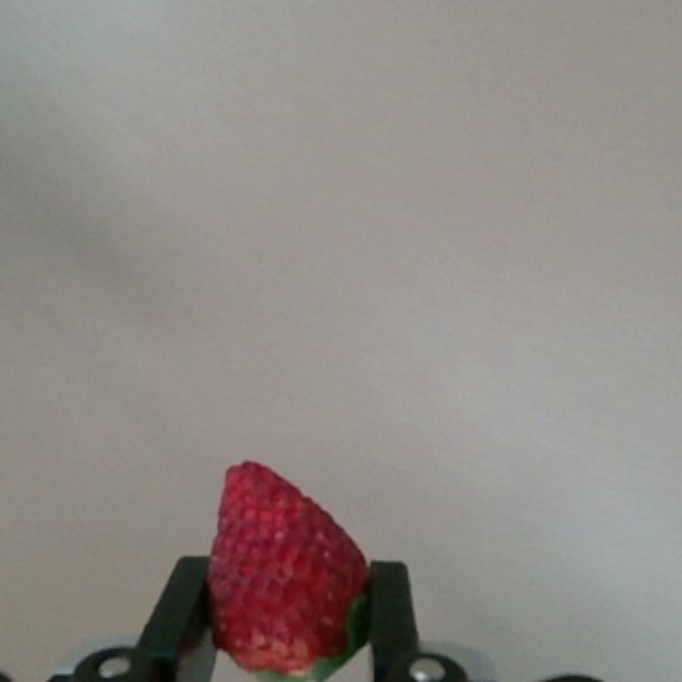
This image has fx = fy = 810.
Operator: Is the small red strawberry more than 6 cm wide, edge to edge? Write 1 for yes and 0 for no.
Robot: 0
